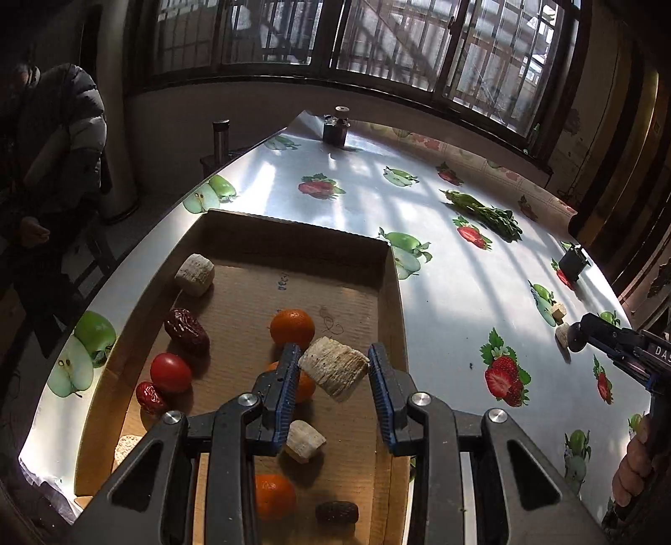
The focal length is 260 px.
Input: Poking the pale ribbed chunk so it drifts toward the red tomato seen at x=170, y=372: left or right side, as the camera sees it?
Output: right
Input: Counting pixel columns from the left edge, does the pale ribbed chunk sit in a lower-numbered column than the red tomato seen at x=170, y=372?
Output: no
